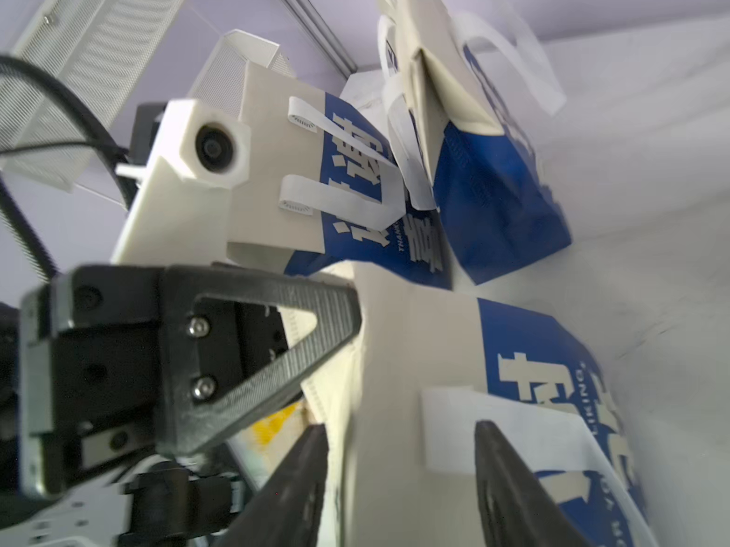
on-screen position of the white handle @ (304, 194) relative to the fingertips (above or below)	above
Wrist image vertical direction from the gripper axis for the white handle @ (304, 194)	up
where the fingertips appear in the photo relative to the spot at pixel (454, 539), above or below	above
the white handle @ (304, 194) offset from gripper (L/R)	left 8.1 cm
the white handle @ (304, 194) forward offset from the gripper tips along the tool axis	20.1 cm
